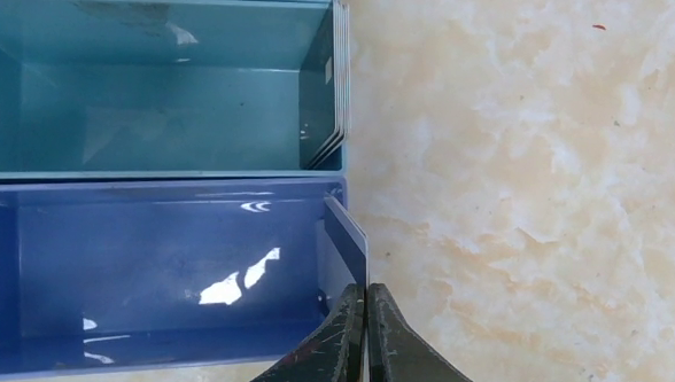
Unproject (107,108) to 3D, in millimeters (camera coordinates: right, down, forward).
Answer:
(-120, -43, 273)

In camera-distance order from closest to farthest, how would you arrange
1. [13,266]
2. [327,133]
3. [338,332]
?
1. [338,332]
2. [327,133]
3. [13,266]

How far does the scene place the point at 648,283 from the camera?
0.28 metres

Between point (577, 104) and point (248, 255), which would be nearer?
point (248, 255)

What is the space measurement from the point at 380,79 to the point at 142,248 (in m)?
0.16

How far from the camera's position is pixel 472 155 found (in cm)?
28.7

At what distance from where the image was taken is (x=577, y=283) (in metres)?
0.28

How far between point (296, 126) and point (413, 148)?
0.220 ft

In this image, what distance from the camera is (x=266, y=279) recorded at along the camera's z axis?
0.883ft

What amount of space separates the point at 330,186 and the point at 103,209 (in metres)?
0.13

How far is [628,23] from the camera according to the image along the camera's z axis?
0.995ft

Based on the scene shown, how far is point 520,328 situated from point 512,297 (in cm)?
1.9

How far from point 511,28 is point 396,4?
0.233 ft

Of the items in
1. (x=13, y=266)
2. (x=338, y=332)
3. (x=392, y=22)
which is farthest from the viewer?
(x=392, y=22)

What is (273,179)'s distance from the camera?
205 mm

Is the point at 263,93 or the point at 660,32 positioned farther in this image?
the point at 660,32

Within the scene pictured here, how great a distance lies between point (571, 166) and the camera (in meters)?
0.29

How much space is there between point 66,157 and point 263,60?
0.372 feet

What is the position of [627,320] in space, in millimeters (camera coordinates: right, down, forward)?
(176, 78, 281)

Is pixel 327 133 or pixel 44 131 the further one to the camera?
pixel 44 131

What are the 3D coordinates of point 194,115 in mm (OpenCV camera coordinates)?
(-76, -40, 276)

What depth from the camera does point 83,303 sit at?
0.857ft

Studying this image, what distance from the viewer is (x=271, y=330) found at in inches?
9.82
